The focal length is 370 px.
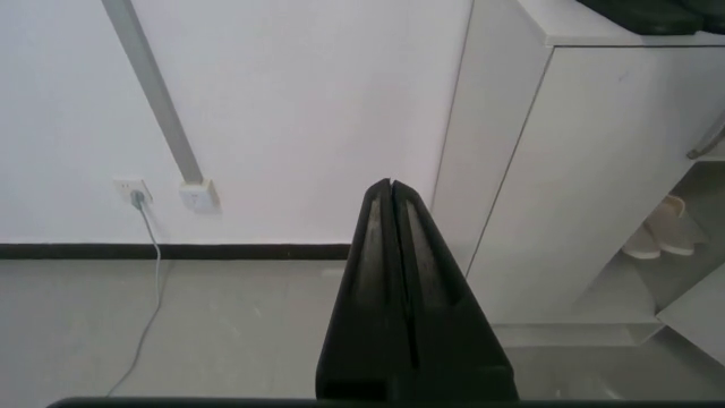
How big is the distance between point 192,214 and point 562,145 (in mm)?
770

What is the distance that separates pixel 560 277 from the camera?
2.039ft

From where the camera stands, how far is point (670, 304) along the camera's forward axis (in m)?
0.738

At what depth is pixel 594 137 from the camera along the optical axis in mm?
403

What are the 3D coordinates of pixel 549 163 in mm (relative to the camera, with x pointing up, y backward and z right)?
(55, -428, 224)

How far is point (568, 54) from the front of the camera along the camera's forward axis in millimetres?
331

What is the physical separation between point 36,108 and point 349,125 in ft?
1.851

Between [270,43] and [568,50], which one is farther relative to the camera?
[270,43]

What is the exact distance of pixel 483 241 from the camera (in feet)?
1.757

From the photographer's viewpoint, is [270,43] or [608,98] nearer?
[608,98]

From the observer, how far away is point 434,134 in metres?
0.711

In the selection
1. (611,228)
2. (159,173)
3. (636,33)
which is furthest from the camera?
(159,173)

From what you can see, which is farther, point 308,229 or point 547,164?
point 308,229

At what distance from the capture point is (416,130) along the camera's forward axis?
0.704m

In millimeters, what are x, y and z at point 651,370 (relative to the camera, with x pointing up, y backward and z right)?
(-370, -839, 681)

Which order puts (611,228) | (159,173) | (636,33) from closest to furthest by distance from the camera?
(636,33) < (611,228) < (159,173)

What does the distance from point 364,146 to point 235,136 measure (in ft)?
0.822

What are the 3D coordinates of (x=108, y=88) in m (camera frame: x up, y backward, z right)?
(0.211, -0.633, -0.435)

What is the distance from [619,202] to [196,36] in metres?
0.665

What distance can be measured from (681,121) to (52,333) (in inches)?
48.23

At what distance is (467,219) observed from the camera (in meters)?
0.588

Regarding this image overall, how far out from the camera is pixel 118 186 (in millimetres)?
792

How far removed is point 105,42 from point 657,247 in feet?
3.265
